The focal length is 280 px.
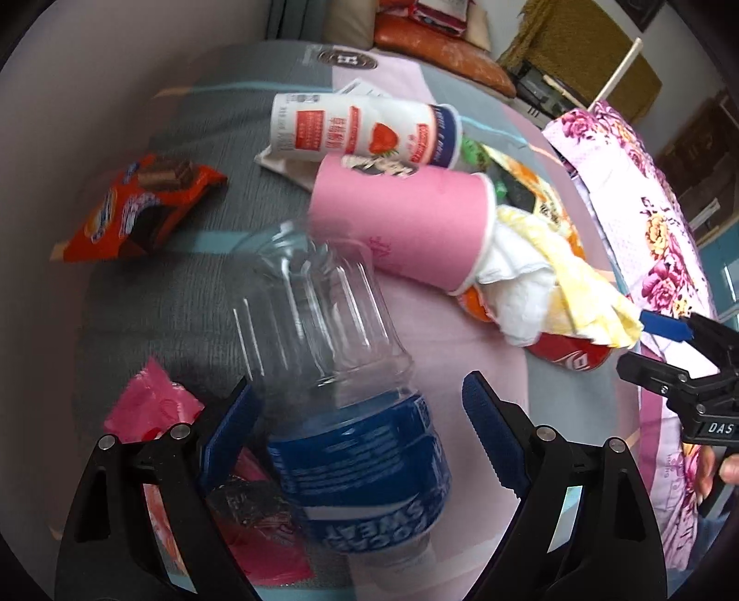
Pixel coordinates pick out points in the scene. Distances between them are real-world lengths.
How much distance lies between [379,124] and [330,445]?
0.508 feet

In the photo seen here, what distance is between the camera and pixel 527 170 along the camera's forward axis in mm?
237

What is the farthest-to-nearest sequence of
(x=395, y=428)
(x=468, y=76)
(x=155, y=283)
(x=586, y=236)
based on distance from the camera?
(x=468, y=76) > (x=586, y=236) > (x=155, y=283) > (x=395, y=428)

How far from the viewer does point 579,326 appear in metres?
0.119

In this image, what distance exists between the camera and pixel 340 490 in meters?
0.069

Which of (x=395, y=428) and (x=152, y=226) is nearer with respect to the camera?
(x=395, y=428)

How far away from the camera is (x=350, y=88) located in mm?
195

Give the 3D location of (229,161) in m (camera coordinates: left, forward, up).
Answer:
(0.096, 0.172, 0.101)

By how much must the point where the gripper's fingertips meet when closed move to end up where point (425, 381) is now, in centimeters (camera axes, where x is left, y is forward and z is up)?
(-3.6, 2.0, -1.0)

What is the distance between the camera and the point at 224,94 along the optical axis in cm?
20.1

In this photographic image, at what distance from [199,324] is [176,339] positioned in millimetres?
15

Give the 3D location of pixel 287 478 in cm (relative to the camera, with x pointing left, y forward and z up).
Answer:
(2.4, 7.5, -5.6)

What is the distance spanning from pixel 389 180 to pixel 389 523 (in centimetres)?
13.7

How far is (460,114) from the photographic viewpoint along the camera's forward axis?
0.288m

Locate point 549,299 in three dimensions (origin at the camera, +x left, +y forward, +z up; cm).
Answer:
(-10.1, 12.8, 0.1)

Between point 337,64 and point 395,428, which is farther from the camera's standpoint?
point 337,64

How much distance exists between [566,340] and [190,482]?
0.651ft

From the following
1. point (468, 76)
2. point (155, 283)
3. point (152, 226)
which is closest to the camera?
point (152, 226)

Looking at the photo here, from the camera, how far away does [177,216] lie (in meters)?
0.129

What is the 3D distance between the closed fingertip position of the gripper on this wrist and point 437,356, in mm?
52

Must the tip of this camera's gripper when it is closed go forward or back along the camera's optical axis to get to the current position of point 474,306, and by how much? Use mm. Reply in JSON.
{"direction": "forward", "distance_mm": 25}

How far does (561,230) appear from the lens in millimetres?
184

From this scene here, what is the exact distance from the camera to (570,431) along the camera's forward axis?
16.4 cm

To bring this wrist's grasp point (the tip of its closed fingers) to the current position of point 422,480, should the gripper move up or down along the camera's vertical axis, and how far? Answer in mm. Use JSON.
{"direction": "down", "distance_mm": 21}

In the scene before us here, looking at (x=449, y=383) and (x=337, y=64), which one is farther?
(x=337, y=64)

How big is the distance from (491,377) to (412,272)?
85 millimetres

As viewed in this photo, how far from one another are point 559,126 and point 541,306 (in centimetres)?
89.7
